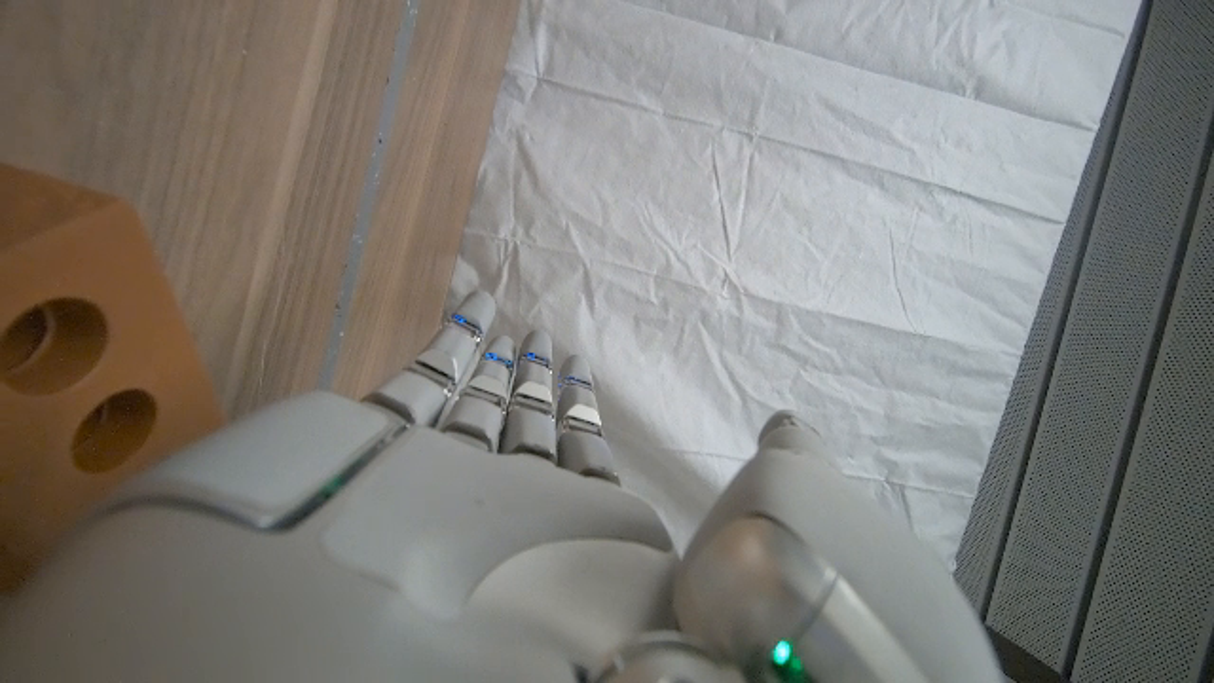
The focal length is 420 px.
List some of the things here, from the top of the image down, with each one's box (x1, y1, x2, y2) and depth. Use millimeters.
white cloth: [450, 0, 1136, 560], 581 mm
gray perforated panel: [954, 15, 1144, 615], 1270 mm

